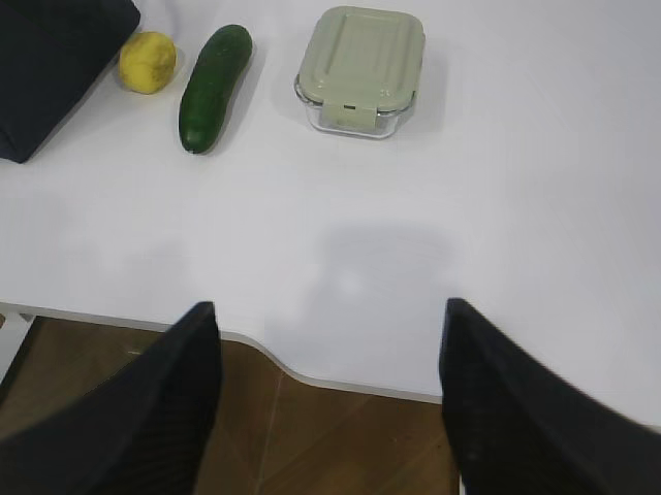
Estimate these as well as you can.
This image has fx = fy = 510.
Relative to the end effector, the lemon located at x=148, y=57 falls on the left.
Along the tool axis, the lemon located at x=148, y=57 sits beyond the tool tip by 409 millimetres.
